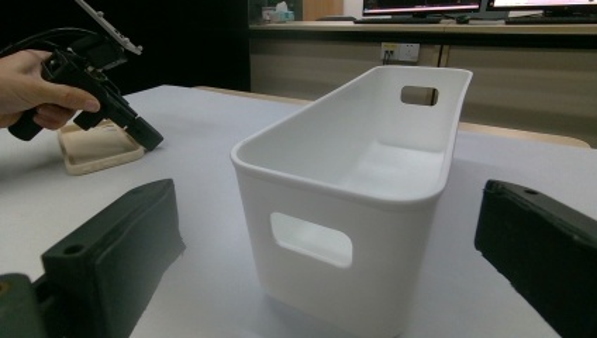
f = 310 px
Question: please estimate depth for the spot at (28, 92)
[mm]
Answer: 301 mm.

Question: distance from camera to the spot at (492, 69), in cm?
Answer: 129 cm.

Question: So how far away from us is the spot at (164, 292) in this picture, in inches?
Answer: 8 in.

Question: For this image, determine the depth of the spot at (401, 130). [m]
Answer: 0.37 m.

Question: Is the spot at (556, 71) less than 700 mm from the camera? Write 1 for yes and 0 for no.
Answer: 0

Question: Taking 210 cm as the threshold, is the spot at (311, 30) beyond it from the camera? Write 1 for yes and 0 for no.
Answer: 0

